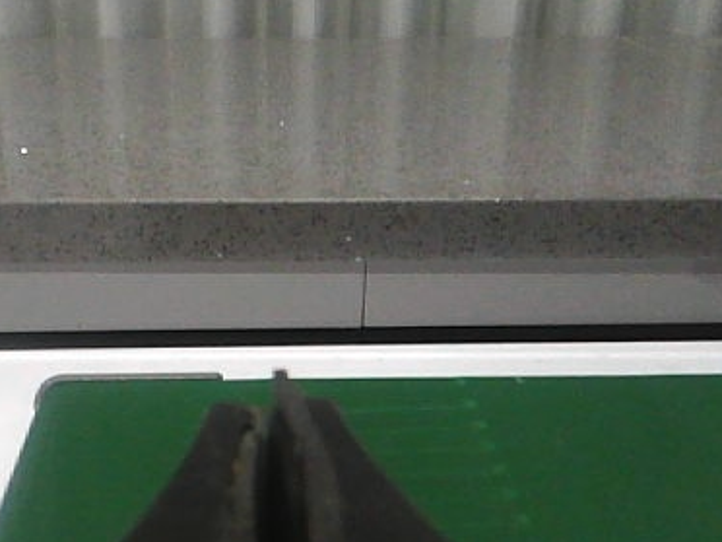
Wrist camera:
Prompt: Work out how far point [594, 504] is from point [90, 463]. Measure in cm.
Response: That's roughly 18.2cm.

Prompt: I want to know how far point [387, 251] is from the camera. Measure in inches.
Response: Estimated at 23.0in.

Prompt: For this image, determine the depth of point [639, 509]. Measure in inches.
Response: Close to 13.6in.

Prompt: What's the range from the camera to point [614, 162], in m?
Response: Around 0.651m.

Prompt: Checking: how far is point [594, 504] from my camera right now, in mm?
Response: Roughly 347mm from the viewpoint.

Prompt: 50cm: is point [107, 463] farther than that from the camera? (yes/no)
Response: No.

